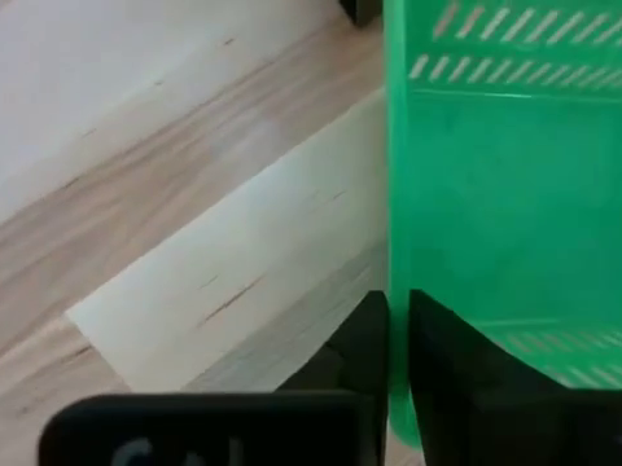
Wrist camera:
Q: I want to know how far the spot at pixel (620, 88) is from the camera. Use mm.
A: The depth is 145 mm.
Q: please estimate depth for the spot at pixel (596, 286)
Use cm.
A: Around 15.1 cm.
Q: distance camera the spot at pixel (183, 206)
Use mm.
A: Close to 147 mm.
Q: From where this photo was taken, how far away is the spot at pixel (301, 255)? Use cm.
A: Roughly 14.9 cm from the viewpoint.
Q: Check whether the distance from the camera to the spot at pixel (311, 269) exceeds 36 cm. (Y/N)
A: N
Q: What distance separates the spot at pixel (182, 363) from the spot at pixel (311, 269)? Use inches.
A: Close to 2.1 in.
